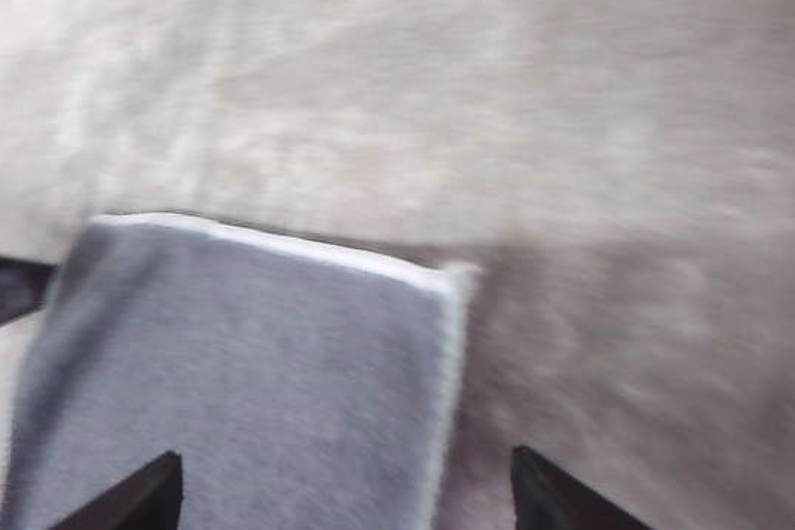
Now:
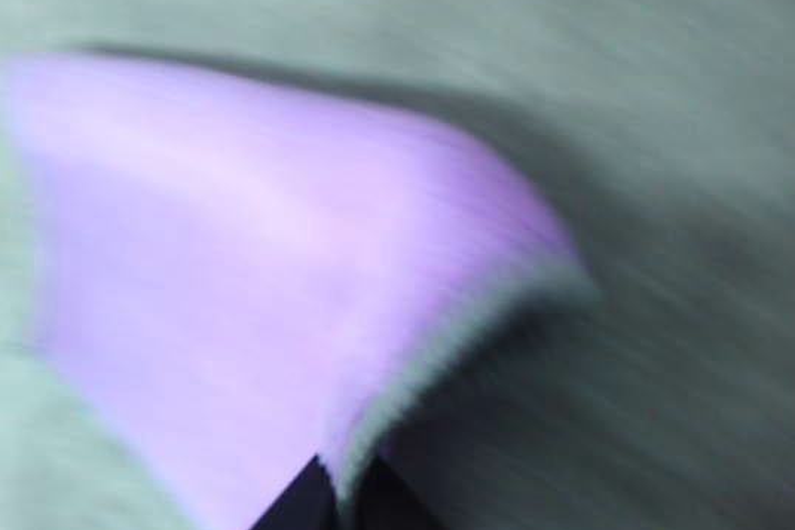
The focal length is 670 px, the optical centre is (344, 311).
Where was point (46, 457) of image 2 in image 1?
out of view
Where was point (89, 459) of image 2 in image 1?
out of view
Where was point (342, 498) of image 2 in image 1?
on the gripper
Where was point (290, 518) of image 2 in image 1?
on the gripper
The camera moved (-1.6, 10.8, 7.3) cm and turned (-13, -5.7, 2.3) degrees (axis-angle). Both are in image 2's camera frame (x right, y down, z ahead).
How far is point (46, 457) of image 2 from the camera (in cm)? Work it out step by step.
Same point in image 1: out of view, so can't triangulate
Estimated depth ≈ 29.7 cm
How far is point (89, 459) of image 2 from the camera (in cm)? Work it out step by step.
Same point in image 1: out of view, so can't triangulate
Estimated depth ≈ 26.3 cm
